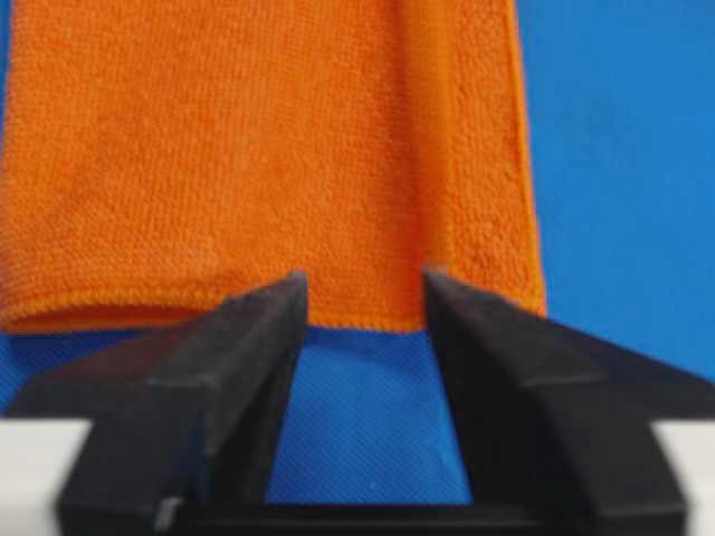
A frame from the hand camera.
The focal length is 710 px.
- Find the distance between the spot at (x=437, y=42) and the camera. In cm, please.
= 20.3
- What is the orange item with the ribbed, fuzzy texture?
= A cloth towel
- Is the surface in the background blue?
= Yes, it is blue.
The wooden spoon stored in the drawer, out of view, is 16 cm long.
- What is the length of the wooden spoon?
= 16 cm
- Depth reading at the spot at (x=689, y=30)? In cm, please.
= 22.5
- How far back from the lens is the towel seen at (x=257, y=144)? In cm, please.
= 19.6
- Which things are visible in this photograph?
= An orange towel, a blue surface, and a black gripper with two fingers are visible.
